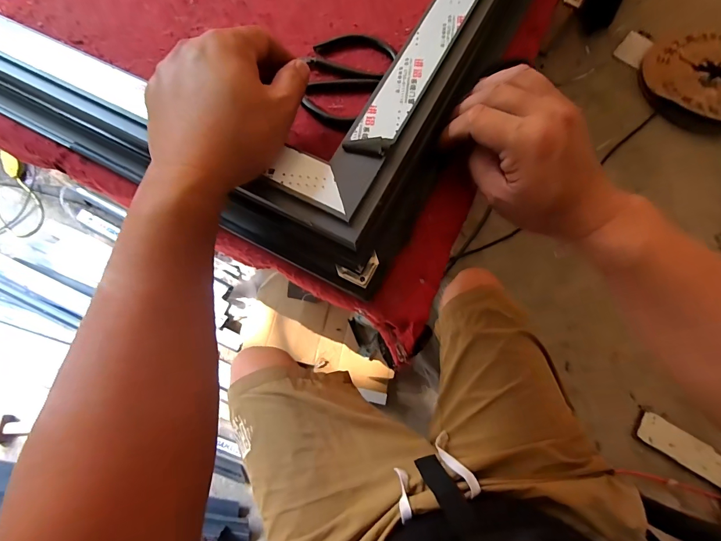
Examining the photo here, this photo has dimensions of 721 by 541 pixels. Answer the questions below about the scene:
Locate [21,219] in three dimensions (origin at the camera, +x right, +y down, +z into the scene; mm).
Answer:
(-1227, -184, 1297)

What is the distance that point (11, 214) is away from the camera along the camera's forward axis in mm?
1312

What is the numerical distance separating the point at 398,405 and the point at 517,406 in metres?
0.63

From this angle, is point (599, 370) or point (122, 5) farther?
point (599, 370)

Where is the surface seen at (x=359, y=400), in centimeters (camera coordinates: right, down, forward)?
(-0.2, 22.3, 61.3)

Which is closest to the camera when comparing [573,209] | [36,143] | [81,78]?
[573,209]

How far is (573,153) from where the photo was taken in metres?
0.27

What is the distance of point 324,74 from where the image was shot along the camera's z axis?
0.38 metres

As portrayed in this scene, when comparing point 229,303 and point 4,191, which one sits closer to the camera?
point 229,303

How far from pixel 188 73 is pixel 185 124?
0.04 m

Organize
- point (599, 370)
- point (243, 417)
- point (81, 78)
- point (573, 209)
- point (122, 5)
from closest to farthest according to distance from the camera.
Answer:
point (573, 209)
point (81, 78)
point (122, 5)
point (243, 417)
point (599, 370)

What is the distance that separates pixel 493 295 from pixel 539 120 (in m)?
0.34

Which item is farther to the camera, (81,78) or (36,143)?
(36,143)

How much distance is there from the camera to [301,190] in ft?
0.88

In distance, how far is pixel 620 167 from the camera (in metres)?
1.37

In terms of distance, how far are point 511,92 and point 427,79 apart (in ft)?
0.22

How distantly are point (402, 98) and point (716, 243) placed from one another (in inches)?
59.49

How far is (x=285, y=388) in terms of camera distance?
0.55m

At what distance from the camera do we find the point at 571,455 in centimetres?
45.2

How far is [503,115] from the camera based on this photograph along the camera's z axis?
275 mm

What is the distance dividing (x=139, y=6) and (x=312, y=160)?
14.12 inches

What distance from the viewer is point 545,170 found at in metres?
0.27

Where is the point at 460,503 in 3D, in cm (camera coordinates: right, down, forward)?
(11.5, 26.7, 41.1)
